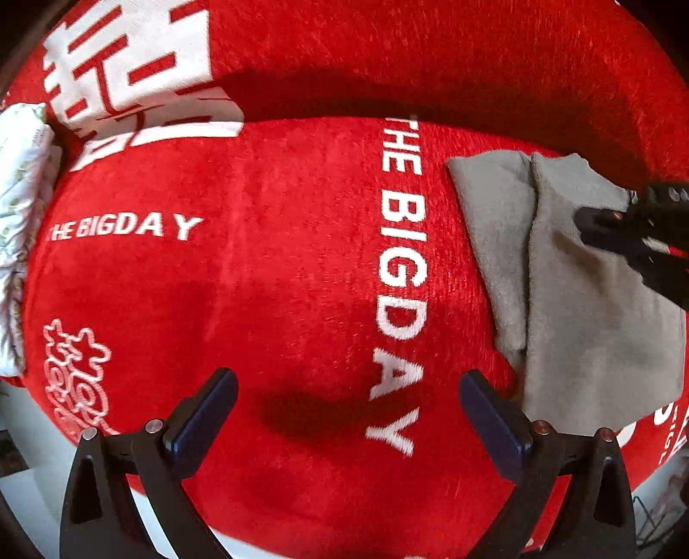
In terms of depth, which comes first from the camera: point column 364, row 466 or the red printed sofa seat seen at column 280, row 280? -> point column 364, row 466
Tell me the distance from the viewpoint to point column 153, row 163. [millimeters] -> 228 mm
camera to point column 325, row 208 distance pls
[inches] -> 8.2 in
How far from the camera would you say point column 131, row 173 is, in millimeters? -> 222 mm
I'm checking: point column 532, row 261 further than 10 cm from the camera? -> yes
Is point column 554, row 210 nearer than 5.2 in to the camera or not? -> no
